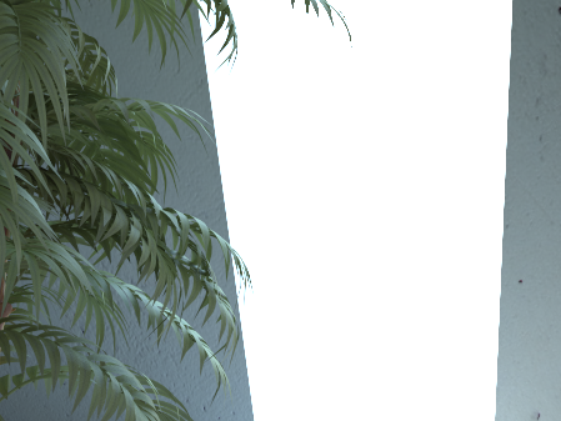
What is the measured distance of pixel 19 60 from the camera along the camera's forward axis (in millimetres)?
1235

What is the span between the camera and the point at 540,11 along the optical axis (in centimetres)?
226

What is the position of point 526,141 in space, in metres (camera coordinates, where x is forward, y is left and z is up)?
(2.43, -0.54, 0.15)

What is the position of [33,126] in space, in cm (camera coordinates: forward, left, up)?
(155, 34, 11)

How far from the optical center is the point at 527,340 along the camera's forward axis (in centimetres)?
275

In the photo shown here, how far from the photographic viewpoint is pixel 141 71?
2513 mm

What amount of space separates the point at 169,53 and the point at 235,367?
0.93m

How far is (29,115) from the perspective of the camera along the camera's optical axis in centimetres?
156

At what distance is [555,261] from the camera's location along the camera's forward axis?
2.60 m

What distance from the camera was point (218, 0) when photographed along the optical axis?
5.18ft

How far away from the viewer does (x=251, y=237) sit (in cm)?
298

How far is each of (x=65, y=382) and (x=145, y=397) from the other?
5.75 ft

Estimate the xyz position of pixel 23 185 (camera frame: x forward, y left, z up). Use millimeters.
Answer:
(1559, 356, 34)

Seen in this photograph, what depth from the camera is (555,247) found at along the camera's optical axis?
258 centimetres

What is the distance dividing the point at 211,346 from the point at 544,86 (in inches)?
45.0
